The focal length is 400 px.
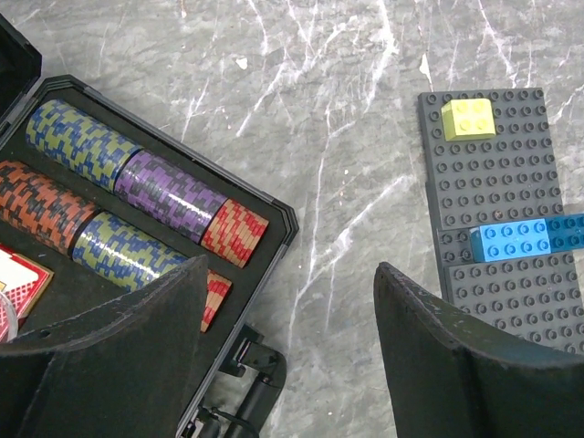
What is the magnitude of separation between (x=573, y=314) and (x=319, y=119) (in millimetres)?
293

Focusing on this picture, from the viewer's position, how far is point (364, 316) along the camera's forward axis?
34.3 centimetres

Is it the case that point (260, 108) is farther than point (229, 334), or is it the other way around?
point (260, 108)

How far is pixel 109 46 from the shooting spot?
1.129 ft

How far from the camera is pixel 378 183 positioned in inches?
14.19

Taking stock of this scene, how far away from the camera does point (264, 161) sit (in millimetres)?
349

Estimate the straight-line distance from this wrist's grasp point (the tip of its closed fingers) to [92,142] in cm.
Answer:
18.8

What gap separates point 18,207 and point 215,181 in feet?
0.41

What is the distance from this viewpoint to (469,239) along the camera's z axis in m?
0.35

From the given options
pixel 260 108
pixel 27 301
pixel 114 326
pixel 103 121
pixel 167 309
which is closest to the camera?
pixel 114 326

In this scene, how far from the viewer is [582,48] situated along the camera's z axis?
41.1 centimetres

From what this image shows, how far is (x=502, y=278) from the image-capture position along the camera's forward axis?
13.47 inches

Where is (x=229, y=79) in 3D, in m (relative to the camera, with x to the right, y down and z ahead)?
(-0.056, -0.124, 0.354)

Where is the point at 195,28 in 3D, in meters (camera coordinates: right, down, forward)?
(-0.086, -0.171, 0.357)

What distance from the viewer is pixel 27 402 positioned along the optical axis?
0.186 feet

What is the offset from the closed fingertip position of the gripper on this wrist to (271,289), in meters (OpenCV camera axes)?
(-0.017, 0.042, 0.186)

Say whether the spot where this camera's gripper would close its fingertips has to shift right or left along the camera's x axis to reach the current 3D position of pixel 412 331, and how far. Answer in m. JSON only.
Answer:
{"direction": "right", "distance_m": 0.029}

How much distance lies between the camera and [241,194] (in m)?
0.29

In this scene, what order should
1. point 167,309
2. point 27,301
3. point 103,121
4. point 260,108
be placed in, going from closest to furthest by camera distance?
point 167,309
point 27,301
point 103,121
point 260,108

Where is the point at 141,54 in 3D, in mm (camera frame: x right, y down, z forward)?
(-131, -144, 347)

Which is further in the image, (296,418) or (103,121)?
(296,418)

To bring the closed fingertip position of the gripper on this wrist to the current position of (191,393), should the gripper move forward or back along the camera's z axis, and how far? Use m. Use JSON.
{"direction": "forward", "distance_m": 0.118}

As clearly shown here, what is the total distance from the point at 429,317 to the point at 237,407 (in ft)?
0.86

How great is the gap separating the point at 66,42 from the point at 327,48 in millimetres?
228

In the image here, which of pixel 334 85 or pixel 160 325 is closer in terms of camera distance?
pixel 160 325

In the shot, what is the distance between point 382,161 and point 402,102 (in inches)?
2.47

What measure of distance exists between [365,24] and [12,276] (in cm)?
35.9
